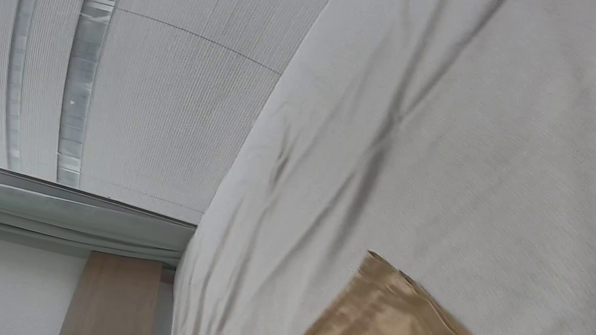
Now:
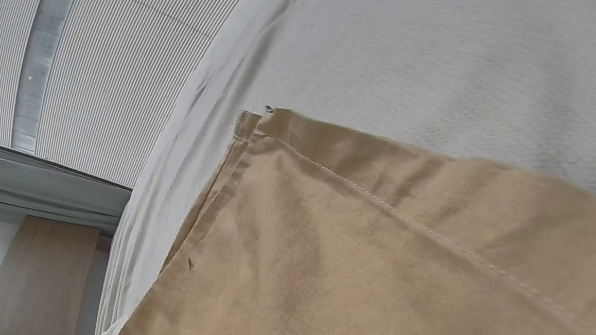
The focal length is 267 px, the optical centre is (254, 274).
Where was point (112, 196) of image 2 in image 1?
[175, 233]
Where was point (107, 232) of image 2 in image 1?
[170, 265]
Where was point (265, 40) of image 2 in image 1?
[371, 159]
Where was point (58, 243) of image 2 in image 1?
[125, 278]
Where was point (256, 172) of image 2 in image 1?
[392, 324]
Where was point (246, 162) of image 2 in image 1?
[379, 308]
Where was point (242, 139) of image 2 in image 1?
[369, 279]
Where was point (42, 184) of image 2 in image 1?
[108, 223]
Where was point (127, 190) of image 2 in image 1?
[191, 227]
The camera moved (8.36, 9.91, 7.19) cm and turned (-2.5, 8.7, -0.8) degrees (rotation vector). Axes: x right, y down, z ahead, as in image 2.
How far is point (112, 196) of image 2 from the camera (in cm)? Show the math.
In image 1: (175, 233)
Lens distortion: too large to triangulate
Estimated depth ≈ 112.0 cm
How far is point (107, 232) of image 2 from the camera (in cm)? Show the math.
In image 1: (170, 265)
Lens distortion: too large to triangulate
Estimated depth ≈ 123.7 cm
